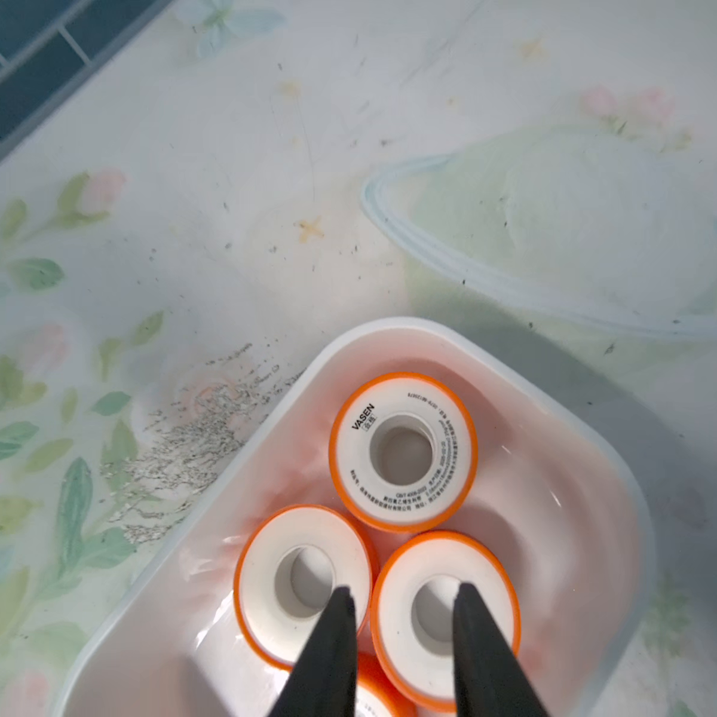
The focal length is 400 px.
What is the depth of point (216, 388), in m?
0.28
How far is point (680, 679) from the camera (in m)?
0.20
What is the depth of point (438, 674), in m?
0.16
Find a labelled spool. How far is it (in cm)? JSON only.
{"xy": [402, 441], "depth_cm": 22.0}
